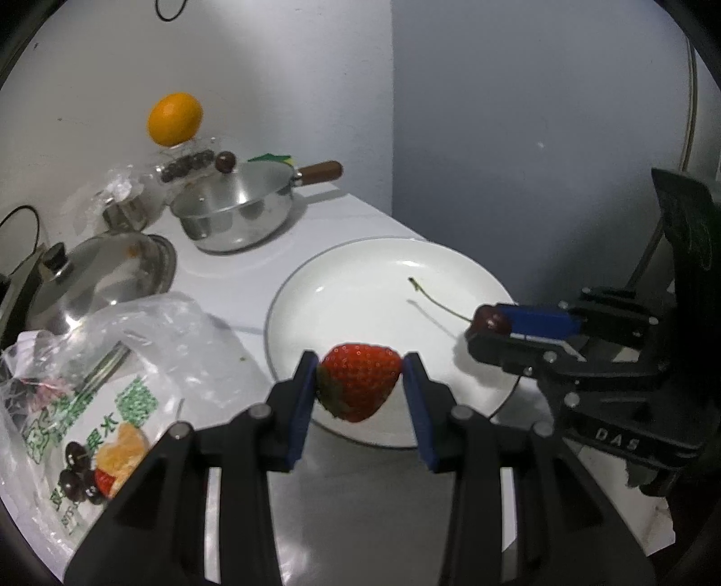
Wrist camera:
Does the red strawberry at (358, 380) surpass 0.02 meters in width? yes
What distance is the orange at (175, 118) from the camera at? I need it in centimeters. 27.9 centimeters from the camera.
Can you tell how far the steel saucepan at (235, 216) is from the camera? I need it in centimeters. The depth is 26.7 centimeters.
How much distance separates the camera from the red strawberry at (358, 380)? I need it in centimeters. Around 9.8 centimeters.
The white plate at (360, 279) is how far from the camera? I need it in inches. The camera is 9.7 inches from the white plate at (360, 279).
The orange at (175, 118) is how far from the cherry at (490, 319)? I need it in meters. Roughly 0.459 meters in a straight line.
